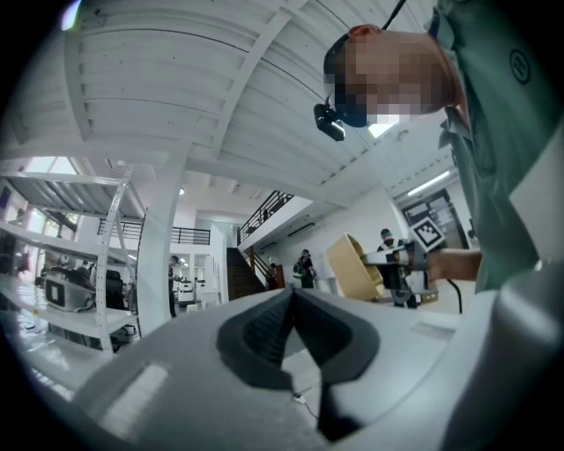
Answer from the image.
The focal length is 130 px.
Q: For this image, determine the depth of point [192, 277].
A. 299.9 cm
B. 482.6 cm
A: B
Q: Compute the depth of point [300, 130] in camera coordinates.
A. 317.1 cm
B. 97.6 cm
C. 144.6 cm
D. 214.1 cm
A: C
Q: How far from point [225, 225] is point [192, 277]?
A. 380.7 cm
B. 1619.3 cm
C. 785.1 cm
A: A
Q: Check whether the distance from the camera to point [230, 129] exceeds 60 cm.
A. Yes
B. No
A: A
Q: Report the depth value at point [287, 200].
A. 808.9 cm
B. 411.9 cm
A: B
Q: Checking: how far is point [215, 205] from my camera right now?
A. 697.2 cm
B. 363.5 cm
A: A
